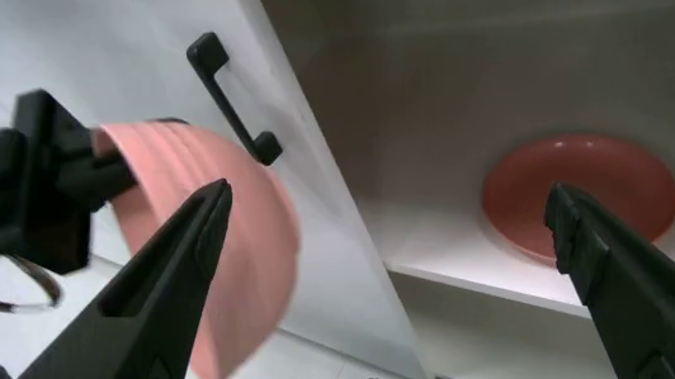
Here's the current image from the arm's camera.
how far between the spot at (x=463, y=198) and the spot at (x=380, y=194)
A. 0.028m
B. 0.052m
C. 0.098m
C. 0.098m
how far between the spot at (x=327, y=118) and the spot at (x=204, y=23)
A. 0.738m
B. 0.382m
B. 0.382m
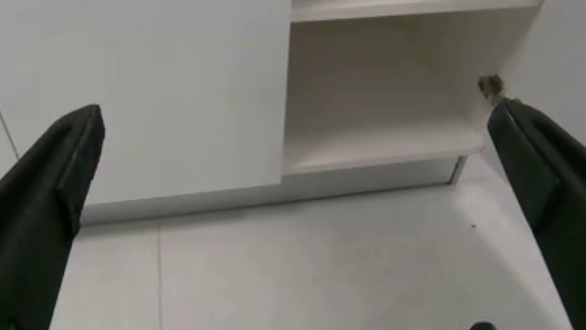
how far between the spot at (x=360, y=211) and the spot at (x=146, y=100)
A. 4.288m
B. 0.961m
C. 0.455m
D. 2.030m
C. 0.455m
how far between the spot at (x=514, y=274) and the spot at (x=294, y=0)
A. 0.583m
B. 0.355m
A. 0.583m
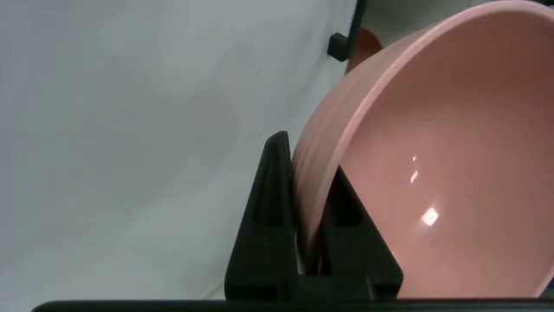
how far between the spot at (x=508, y=247) and the spot at (x=404, y=165)
A. 0.069m
B. 0.033m
A. 0.069m
how far between the spot at (x=258, y=112) and the spot at (x=174, y=193)
A. 0.168m
B. 0.100m
C. 0.060m
B. 0.100m
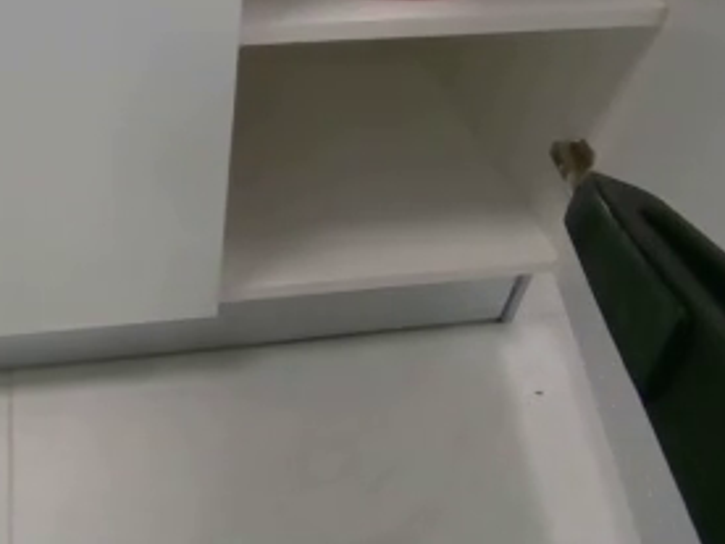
how far between the spot at (x=529, y=293) and the spot at (x=621, y=53)
A. 0.152m
B. 0.325m
B. 0.325m
how far between the spot at (x=397, y=482) and the spot at (x=158, y=371)
A. 0.270m
B. 0.158m
A. 0.270m
